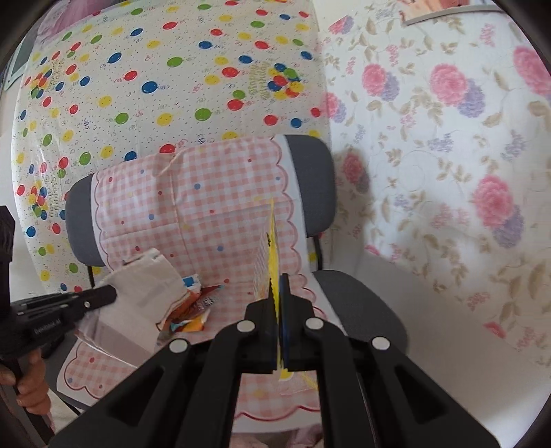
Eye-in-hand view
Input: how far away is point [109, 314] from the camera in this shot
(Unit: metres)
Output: 0.144 metres
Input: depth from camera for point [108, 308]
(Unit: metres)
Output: 0.145 metres
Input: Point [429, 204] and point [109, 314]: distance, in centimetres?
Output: 63.1 centimetres
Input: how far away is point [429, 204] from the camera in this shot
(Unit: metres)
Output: 0.424 metres
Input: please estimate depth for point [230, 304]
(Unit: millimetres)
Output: 431 millimetres
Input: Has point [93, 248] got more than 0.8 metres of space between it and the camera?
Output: nope
